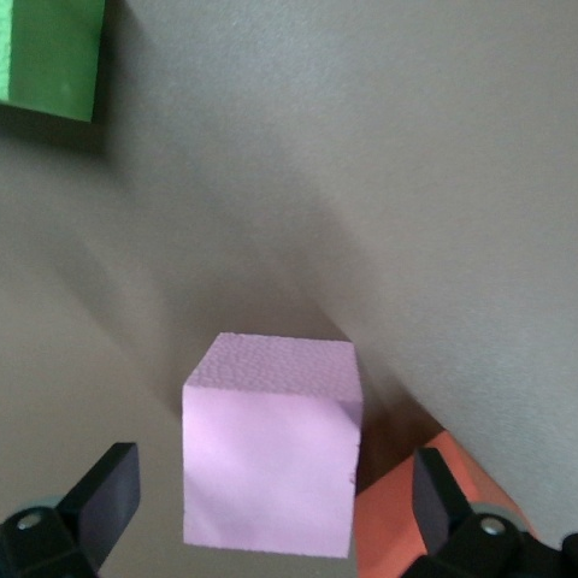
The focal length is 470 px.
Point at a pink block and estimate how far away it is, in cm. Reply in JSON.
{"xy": [271, 420], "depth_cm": 15.5}
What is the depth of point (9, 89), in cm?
13.8
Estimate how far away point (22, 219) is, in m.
0.20
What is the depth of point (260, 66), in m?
0.19
